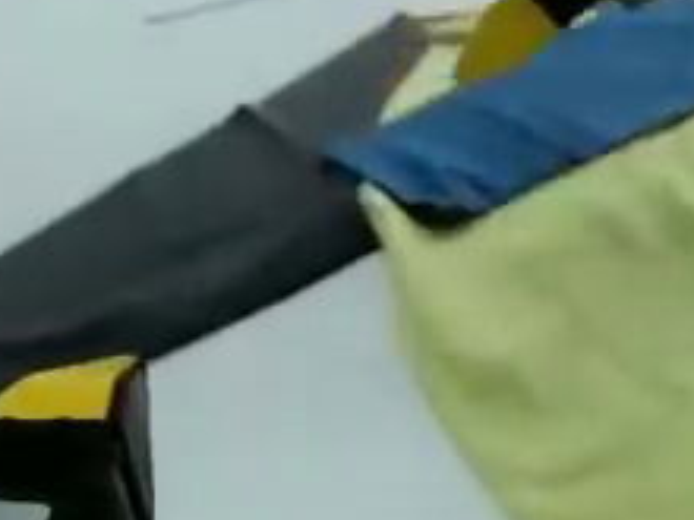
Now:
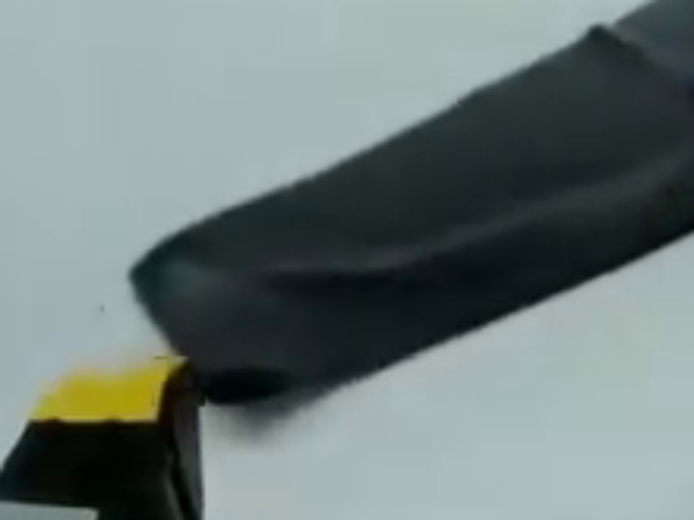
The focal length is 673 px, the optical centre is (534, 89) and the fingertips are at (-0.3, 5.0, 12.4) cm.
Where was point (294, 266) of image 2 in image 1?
out of view
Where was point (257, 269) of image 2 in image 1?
out of view
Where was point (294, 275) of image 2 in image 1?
out of view
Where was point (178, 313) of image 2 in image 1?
out of view
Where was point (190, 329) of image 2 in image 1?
out of view
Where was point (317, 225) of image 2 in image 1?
[6, 294]
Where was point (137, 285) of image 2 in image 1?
out of view
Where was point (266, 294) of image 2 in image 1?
out of view
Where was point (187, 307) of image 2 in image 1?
out of view
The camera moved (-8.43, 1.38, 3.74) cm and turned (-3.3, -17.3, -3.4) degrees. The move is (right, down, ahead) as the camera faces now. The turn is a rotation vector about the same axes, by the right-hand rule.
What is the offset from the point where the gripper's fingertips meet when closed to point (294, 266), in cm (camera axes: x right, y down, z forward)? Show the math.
Match in image 1: out of view, so can't triangulate
Estimated depth ≈ 22.5 cm
Right of the camera ≈ -8.6 cm
Down from the camera ≈ 6.4 cm
From the fingertips = (right, down, depth) - fingertips = (-8.6, 6.4, 22.5) - (-0.3, 5.0, 12.4) = (-8.3, 1.4, 10.1) cm
Between the fingers? no
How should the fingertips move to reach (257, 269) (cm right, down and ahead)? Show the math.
Match in image 1: out of view, so can't triangulate
Estimated depth ≈ 22.3 cm
Right of the camera ≈ -10.1 cm
Down from the camera ≈ 6.5 cm
From the fingertips = (right, down, depth) - fingertips = (-10.1, 6.5, 22.3) - (-0.3, 5.0, 12.4) = (-9.8, 1.5, 9.9) cm
Between the fingers? no
